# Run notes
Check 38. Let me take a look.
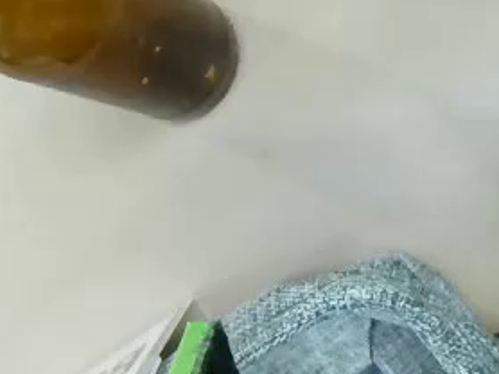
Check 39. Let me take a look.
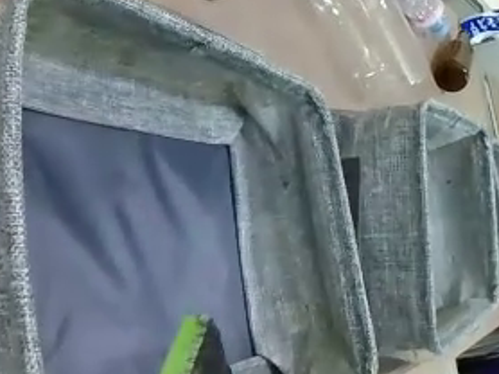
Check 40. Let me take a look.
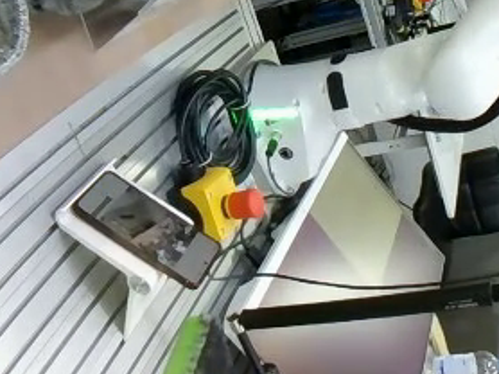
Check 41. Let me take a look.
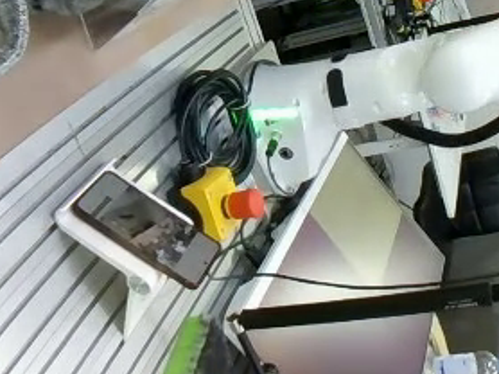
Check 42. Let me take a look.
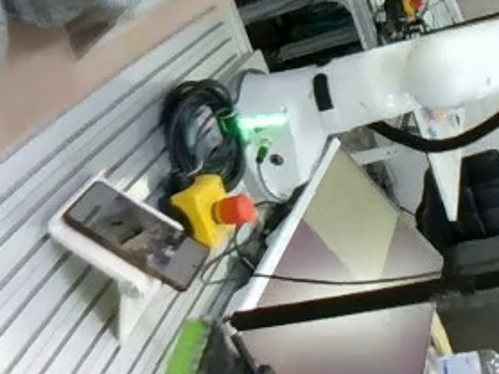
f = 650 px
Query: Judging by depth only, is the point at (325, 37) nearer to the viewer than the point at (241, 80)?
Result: No.
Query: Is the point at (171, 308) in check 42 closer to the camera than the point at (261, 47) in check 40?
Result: Yes.
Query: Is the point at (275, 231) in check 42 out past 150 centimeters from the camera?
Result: No.
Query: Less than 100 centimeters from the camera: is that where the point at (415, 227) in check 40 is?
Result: No.
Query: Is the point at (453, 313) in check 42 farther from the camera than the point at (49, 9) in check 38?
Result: Yes.
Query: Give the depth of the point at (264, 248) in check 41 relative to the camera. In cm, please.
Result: Approx. 99.8 centimeters.
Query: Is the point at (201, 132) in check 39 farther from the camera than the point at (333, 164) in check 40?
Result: No.
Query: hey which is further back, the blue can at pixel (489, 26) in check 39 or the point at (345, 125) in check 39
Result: The blue can at pixel (489, 26) in check 39.
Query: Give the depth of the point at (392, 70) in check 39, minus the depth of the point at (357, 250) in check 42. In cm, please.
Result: -33.6 centimeters.
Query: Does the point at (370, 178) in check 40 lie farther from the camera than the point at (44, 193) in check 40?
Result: Yes.
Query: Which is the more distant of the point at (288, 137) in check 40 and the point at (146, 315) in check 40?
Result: The point at (288, 137) in check 40.
